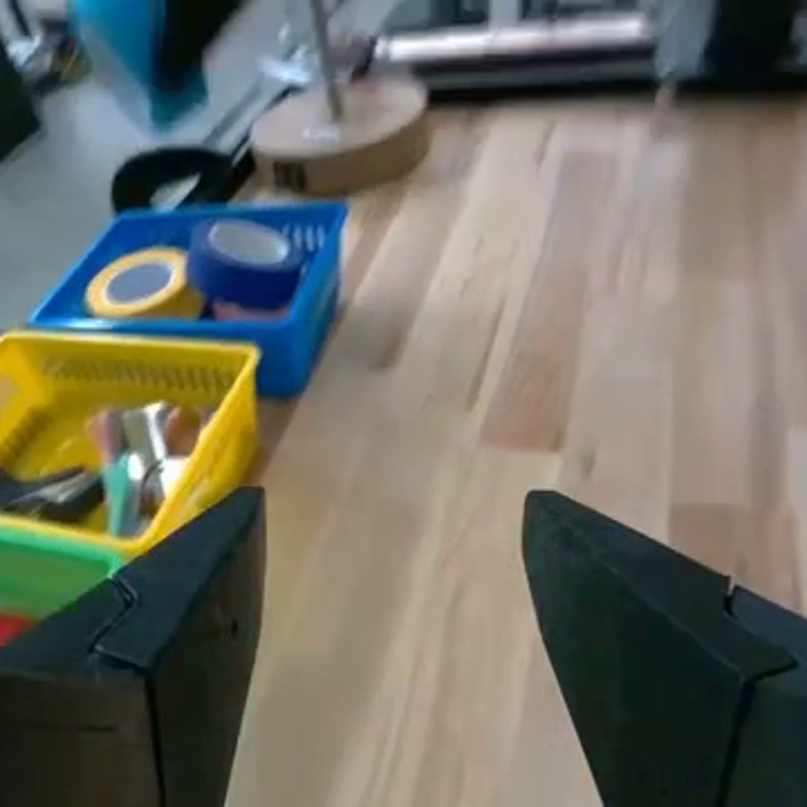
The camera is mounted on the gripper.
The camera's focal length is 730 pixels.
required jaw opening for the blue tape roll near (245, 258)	5.8cm.
